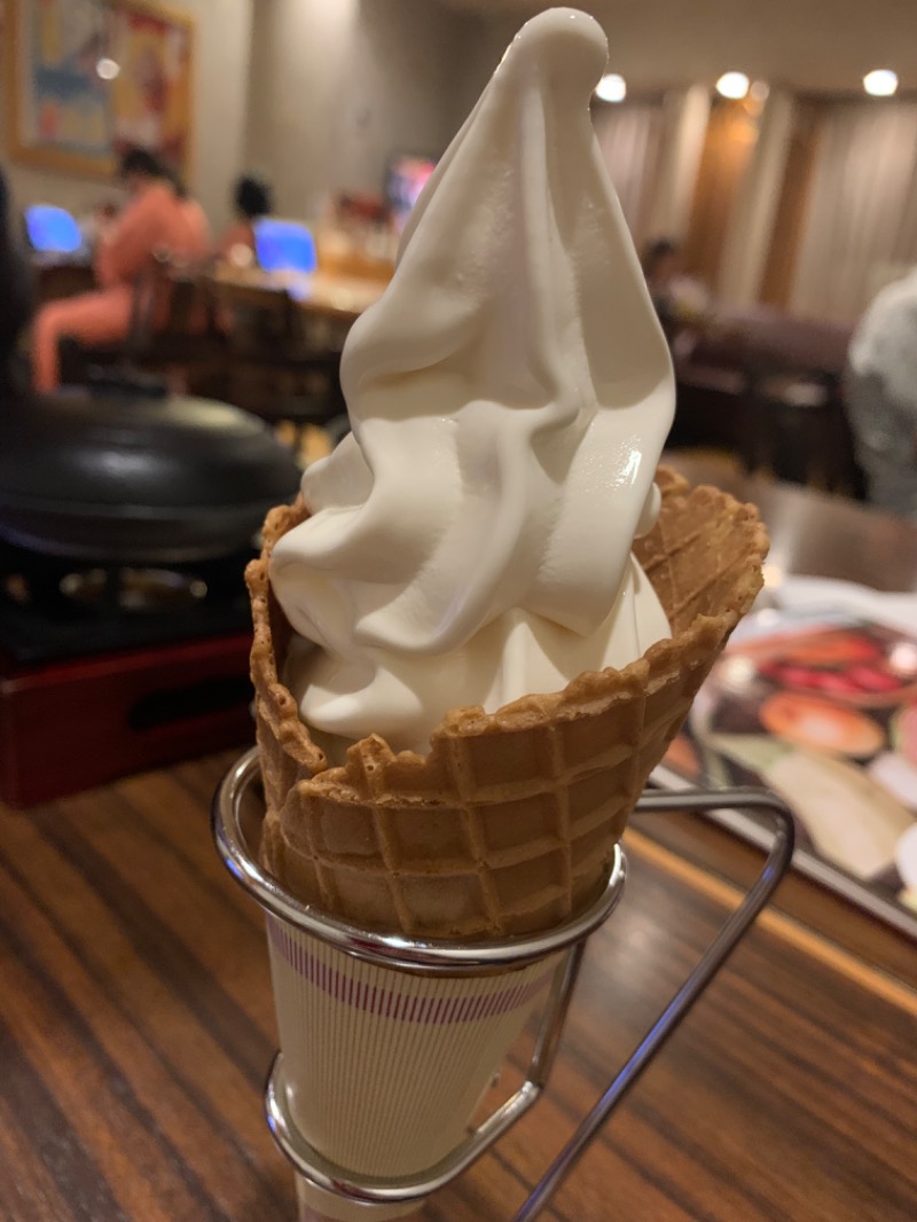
the vanilla ice cream swirl near (491,430) end-to-end length (inches): 4.7
deeper of the vanilla ice cream swirl near (491,430) and the waffle cone near (499,767): vanilla ice cream swirl
the waffle cone near (499,767) physical width (inches): 3.1
the striped paper cup near (390,1050) / the waffle cone near (499,767) distance (inches): 2.0
true width of the vanilla ice cream swirl near (491,430) (inches): 2.0
